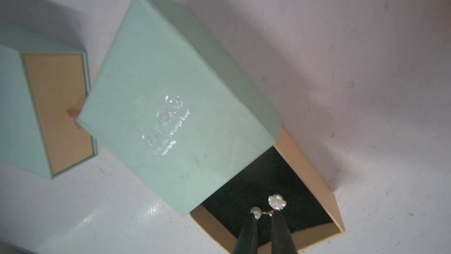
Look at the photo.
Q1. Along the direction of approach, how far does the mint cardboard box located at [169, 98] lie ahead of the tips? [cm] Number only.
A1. 2.4

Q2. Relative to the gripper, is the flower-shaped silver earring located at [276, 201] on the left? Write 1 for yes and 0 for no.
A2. 0

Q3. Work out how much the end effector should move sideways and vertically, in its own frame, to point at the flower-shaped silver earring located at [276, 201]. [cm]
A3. right by 1.8 and down by 2.2

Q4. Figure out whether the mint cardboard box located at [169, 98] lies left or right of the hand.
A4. left

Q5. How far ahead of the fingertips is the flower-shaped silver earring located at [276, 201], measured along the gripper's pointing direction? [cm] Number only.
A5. 3.0

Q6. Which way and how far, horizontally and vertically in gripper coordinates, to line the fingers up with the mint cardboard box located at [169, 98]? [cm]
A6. left by 4.6 and up by 5.8

